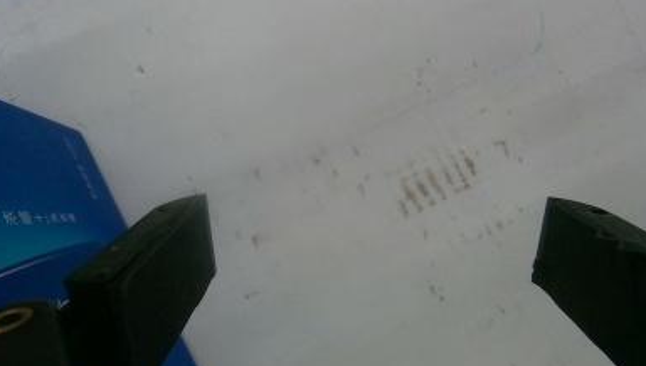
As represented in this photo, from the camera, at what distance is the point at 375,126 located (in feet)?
0.95

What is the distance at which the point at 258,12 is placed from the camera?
0.29m

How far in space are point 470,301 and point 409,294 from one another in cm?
5.0

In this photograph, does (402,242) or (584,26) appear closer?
(402,242)

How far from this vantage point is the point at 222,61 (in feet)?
0.94

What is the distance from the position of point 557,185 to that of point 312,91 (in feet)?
0.72

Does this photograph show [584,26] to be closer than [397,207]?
No

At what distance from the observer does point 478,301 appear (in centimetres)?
28.7

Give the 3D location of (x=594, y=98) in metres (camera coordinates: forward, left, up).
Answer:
(0.305, -0.235, 0.073)

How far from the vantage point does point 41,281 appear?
167mm

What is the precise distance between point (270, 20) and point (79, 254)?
21.0 centimetres

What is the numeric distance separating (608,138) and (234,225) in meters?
0.32

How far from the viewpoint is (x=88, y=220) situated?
0.742ft

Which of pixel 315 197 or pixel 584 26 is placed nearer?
pixel 315 197

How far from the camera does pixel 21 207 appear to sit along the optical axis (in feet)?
0.58

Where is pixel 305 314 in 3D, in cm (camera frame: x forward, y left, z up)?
(27.8, 1.3, -10.1)

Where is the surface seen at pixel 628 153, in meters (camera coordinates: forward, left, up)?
(0.304, -0.264, 0.026)

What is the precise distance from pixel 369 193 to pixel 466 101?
0.369 feet

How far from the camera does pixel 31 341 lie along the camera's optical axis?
53mm

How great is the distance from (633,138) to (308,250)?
0.30 m

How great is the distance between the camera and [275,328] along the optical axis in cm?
27.6
